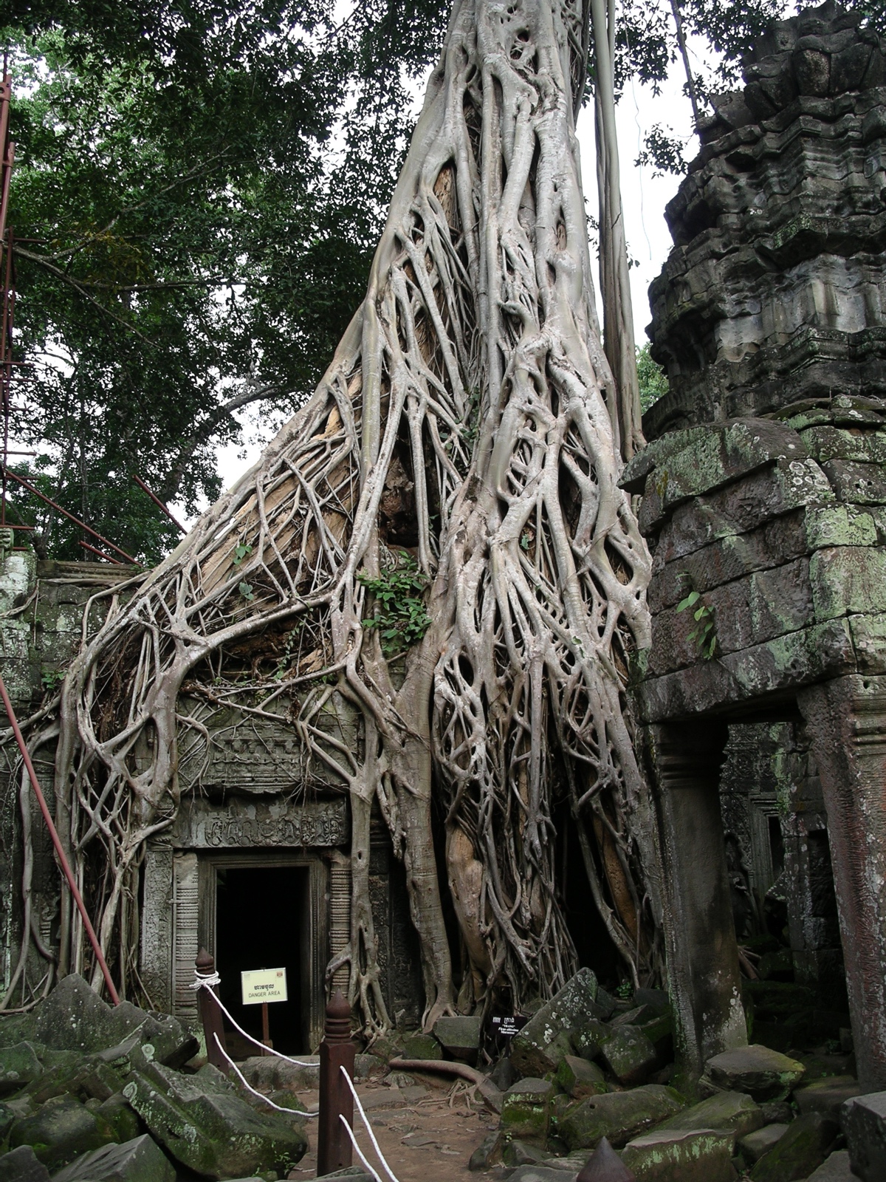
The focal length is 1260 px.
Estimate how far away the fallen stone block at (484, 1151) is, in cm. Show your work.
Edge pixels: (500, 1132), (468, 1170)
Real span ≈ 27.9 cm
Apparent span = √((500 - 468)² + (1170 - 1132)²) = 50 px
Distance from the camera = focal length · real span / apparent span = 1260 · 27.9 / 50 = 703.1 cm
